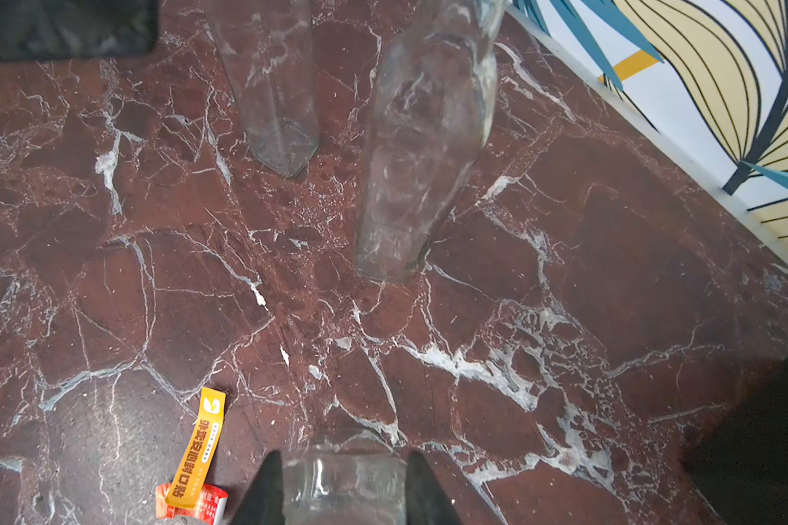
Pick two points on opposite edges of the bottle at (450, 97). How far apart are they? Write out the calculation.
Physical size ≈ 5.0 cm
Opposite edges: (377, 79), (493, 108)
Size in pixels = √((493 − 377)² + (108 − 79)²) = 120 px
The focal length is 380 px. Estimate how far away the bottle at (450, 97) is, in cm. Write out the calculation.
Depth = focal length × physical size ÷ size in pixels = 380 × 5.0 ÷ 120 = 15.8 cm
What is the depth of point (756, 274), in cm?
34.2
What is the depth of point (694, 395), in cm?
30.7
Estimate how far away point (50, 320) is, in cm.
32.3
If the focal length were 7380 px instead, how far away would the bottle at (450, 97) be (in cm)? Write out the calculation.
Depth = focal length × physical size ÷ size in pixels = 7380 × 5.0 ÷ 120 = 307.5 cm
